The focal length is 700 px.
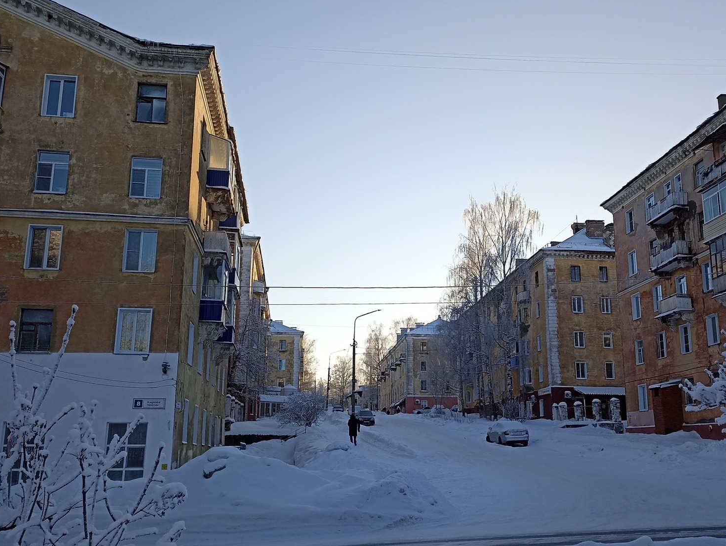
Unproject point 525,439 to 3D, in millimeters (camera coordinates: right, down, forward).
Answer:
(8371, 8523, 35107)

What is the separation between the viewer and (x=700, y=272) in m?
35.2

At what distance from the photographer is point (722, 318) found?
108ft

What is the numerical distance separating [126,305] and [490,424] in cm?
2711

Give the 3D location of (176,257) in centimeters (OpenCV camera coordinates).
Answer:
(-693, -55, 2647)

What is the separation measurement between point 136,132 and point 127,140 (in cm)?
45

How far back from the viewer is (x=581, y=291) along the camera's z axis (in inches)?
2260

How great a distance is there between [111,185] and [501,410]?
33.7 m

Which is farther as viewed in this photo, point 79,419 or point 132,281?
point 132,281

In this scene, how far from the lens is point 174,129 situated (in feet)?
90.9

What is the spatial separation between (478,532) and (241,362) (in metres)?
38.8

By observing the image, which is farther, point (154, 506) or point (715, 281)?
point (715, 281)

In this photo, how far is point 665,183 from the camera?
39.2 meters

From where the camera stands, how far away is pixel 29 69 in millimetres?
27728

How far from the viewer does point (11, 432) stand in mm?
4152

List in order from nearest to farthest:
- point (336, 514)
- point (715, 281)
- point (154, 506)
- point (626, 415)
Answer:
point (154, 506), point (336, 514), point (715, 281), point (626, 415)

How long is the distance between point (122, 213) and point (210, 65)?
7530mm

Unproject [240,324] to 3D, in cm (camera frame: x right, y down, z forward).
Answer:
(-904, 384, 5242)

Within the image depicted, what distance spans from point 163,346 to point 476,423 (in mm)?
30643

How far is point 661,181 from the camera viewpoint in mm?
39493

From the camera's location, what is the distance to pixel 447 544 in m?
12.0

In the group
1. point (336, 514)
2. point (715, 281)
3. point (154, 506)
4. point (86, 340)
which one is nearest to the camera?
point (154, 506)

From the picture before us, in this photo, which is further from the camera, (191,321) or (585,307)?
(585,307)
